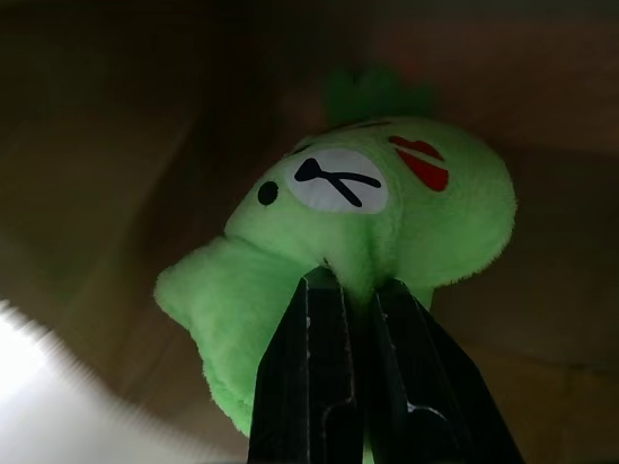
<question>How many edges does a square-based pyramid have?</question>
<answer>eight</answer>
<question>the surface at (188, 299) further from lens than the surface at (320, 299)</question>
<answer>yes</answer>
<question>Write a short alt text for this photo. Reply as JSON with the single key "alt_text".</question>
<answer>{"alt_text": "A green plush toy with a simple face, held between two black gripper fingers in a dim brown space"}</answer>
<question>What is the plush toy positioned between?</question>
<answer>two black gripper fingers</answer>
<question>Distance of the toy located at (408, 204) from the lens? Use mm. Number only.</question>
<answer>107</answer>
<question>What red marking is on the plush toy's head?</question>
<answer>a red patch split by a stripe</answer>
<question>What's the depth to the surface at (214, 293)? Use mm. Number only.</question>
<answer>104</answer>
